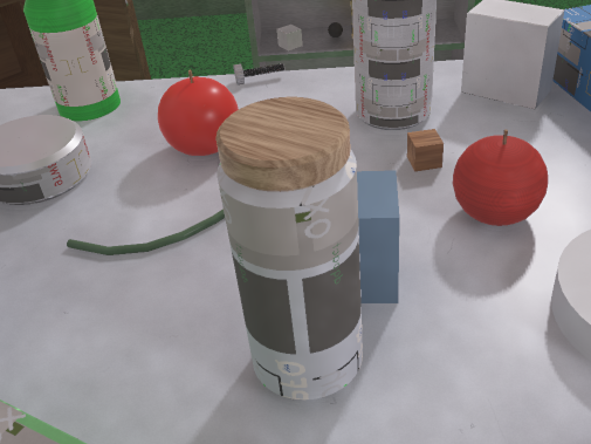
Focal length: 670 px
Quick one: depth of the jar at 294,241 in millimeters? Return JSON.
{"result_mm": 281}
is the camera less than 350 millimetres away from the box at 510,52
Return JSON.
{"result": false}
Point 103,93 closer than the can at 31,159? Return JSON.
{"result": false}
